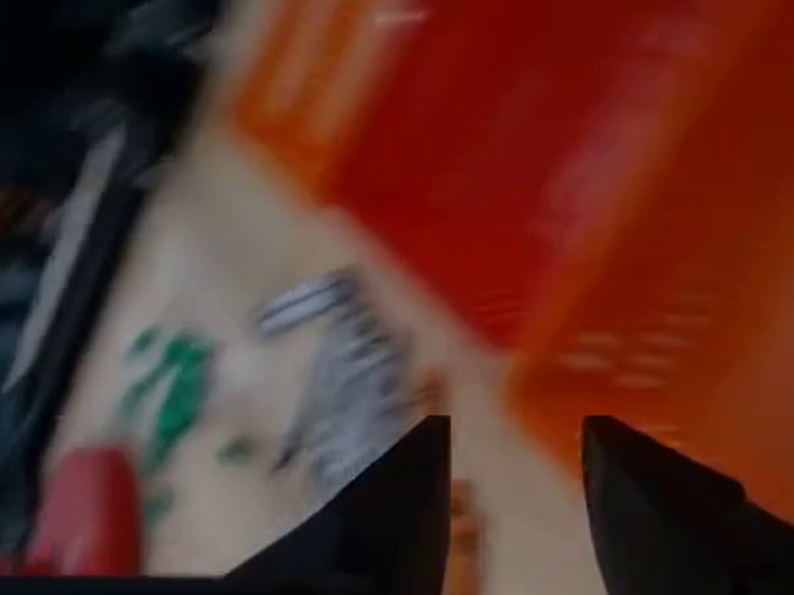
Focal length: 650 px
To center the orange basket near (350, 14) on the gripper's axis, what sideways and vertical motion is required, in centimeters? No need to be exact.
7 to the left, then 9 up
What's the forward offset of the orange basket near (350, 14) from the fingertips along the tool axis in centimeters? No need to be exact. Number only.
25
